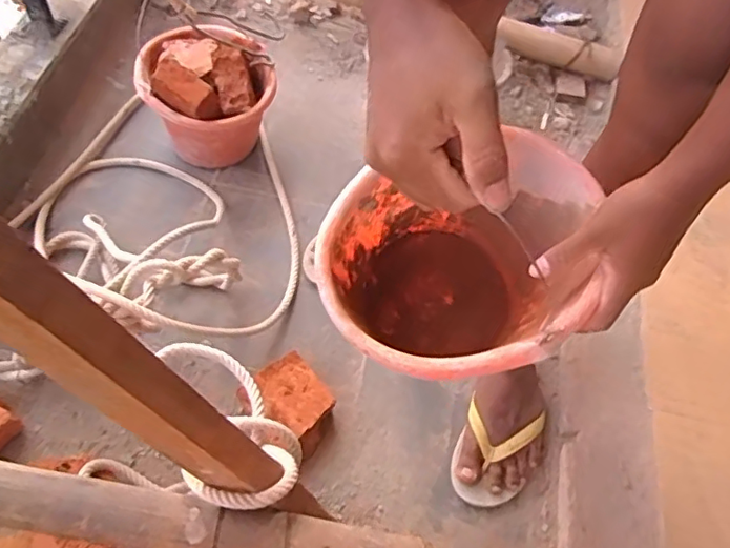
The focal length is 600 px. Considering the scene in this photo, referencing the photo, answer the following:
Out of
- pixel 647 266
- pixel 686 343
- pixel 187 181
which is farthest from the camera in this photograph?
pixel 187 181

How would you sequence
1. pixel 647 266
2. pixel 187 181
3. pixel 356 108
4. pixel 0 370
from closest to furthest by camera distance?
pixel 647 266 < pixel 0 370 < pixel 187 181 < pixel 356 108

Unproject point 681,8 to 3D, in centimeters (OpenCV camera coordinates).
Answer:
(24.4, -20.5, 48.4)

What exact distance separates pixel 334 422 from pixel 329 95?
68.0 cm

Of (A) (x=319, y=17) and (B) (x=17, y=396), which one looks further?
(A) (x=319, y=17)

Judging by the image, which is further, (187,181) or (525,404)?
(187,181)

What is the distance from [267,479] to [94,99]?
34.45 inches

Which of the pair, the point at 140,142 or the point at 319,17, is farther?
the point at 319,17

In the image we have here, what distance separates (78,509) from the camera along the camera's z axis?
0.569 metres

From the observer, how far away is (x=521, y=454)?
81.3 centimetres

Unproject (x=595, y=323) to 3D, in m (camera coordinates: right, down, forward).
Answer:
(0.188, 0.041, 0.508)

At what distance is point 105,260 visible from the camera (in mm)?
921

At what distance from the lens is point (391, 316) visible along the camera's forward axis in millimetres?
662

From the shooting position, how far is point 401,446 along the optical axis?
84.0 cm

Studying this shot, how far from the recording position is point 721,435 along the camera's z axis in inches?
33.86

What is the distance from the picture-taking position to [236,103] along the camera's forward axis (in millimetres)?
949

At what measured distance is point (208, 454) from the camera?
0.501 m

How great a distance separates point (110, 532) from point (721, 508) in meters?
0.746

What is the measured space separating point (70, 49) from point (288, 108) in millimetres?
410

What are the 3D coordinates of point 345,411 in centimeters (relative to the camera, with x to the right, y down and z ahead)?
(-3.0, 19.7, 86.0)

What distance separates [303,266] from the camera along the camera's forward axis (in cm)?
97.2

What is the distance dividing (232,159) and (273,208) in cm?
13.1

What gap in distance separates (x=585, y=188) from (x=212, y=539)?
483 mm
